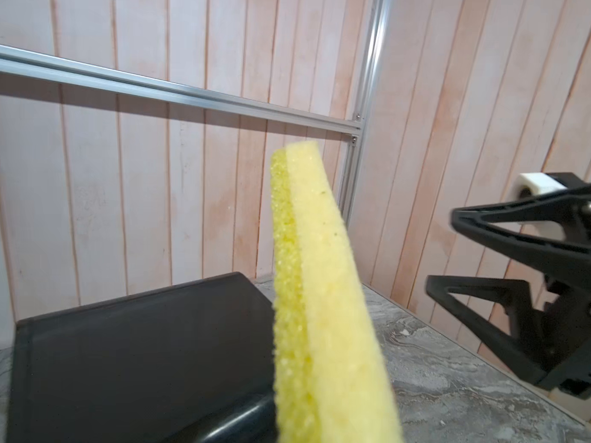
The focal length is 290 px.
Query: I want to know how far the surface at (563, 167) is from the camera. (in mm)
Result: About 469 millimeters from the camera.
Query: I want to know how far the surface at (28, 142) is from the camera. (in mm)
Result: 445 millimeters, roughly.
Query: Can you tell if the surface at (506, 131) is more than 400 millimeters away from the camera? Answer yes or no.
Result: Yes.
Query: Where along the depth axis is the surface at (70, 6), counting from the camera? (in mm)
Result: 425 millimeters from the camera.
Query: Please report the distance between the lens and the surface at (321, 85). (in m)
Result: It's about 0.701 meters away.
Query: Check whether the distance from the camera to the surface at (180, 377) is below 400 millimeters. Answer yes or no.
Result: Yes.
